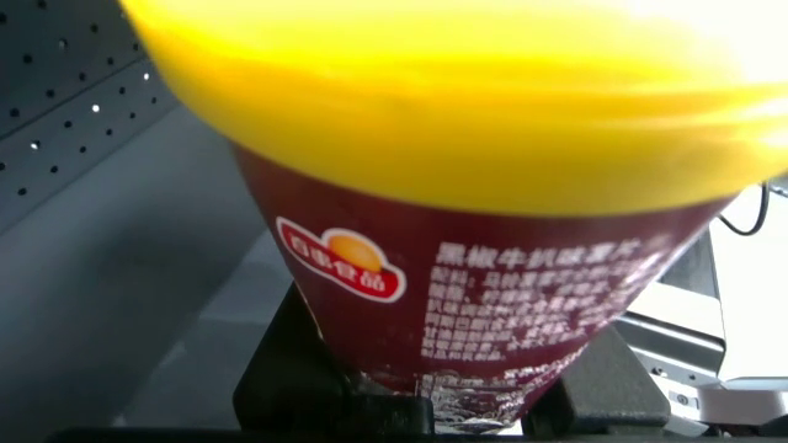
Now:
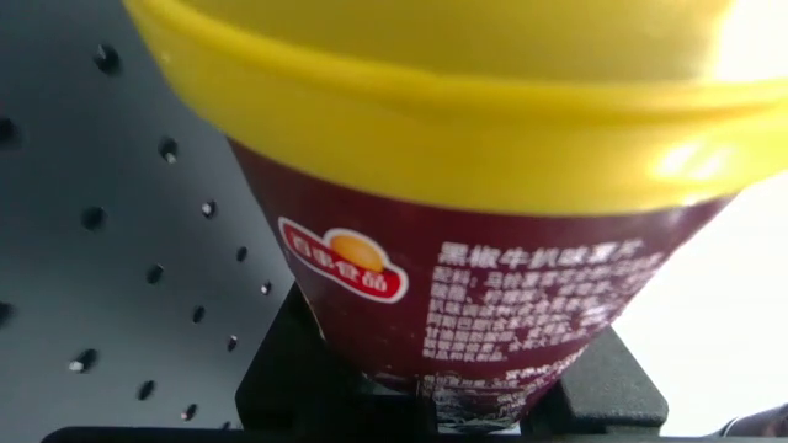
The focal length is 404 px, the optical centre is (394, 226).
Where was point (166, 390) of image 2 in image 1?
out of view
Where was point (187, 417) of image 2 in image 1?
out of view
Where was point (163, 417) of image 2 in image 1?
out of view
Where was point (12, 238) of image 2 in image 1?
out of view
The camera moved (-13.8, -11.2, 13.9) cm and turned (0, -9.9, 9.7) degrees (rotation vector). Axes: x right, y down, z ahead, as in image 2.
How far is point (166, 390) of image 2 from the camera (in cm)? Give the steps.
Same point in image 1: out of view, so can't triangulate
Depth ~ 12.1 cm
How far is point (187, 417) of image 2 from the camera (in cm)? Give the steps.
Same point in image 1: out of view, so can't triangulate
Depth ~ 13.2 cm
